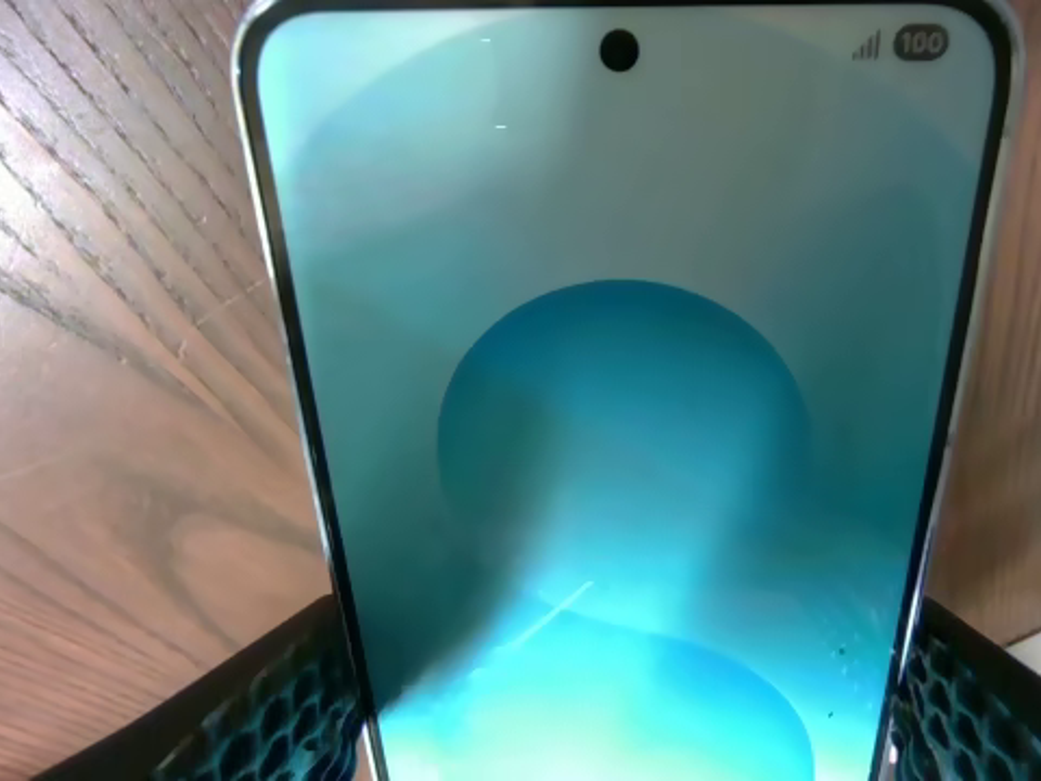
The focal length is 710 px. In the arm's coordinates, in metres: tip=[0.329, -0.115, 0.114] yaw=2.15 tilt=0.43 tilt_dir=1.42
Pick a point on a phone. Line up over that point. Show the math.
Phone: at (623, 209)
Where the gripper would land: (610, 641)
Offset right in the picture ≈ 0.005 m
Offset up in the picture ≈ 0.057 m
Picture right, in the arm's axes = (cos(yaw), sin(yaw)) = (cos(2.15), sin(2.15)) = (-0.547, 0.837)
Picture up, in the arm's axes = (-sin(yaw), cos(yaw)) = (-0.837, -0.547)
Move = offset right * picture right + offset up * picture up = 0.005 * (-0.547, 0.837) + 0.057 * (-0.837, -0.547) = (-0.050, -0.027) m
Goal = tip + move = (0.329, -0.115) + (-0.050, -0.027) = (0.279, -0.142) m
Distance to move = sqrt((-0.050)^2 + (-0.027)^2) = 0.057 m
Lined up before the move (within 0.02 m)? 0.057 >= 0.02, so no
